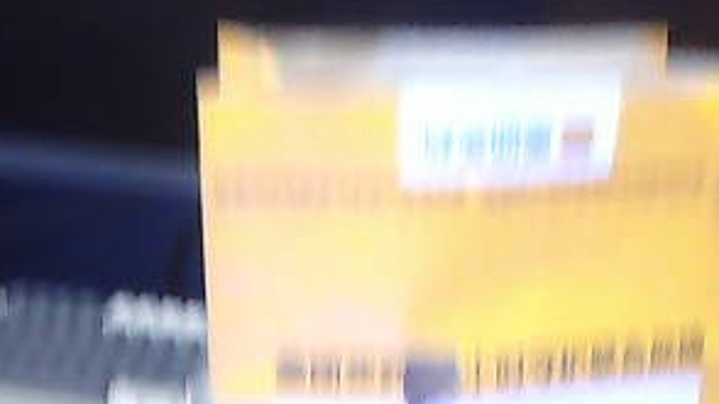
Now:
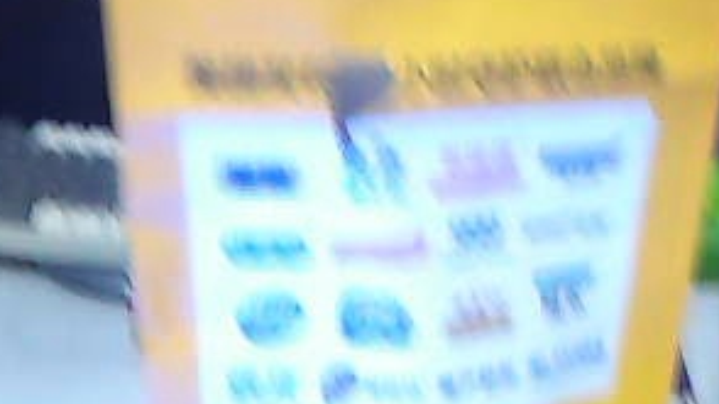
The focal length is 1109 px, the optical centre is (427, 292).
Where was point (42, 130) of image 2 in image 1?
[118, 307]
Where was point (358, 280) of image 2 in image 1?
out of view
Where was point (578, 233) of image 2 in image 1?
out of view
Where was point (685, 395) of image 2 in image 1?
out of view
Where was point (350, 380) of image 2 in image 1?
out of view
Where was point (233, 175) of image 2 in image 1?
out of view
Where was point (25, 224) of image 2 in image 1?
out of view
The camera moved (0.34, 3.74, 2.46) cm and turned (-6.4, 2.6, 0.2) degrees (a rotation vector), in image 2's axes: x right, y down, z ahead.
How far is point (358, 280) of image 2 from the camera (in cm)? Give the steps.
Match in image 1: out of view, so can't triangulate
Depth ≈ 27.1 cm
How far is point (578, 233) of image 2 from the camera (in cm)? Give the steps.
Match in image 1: out of view, so can't triangulate
Depth ≈ 28.6 cm
